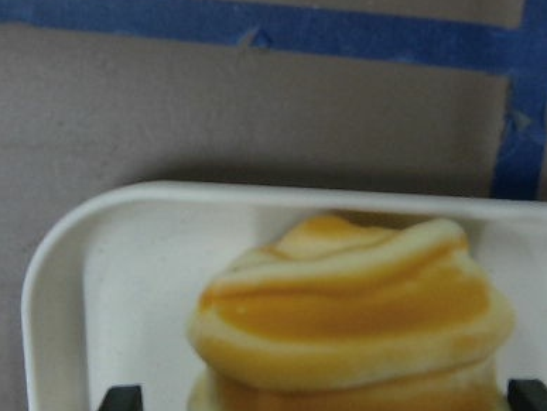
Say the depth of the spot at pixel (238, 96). 14.7 cm.
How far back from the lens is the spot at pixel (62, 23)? 14.7 cm.
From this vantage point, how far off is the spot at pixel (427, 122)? 14.4 cm.
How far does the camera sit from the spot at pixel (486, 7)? 13.5 cm.
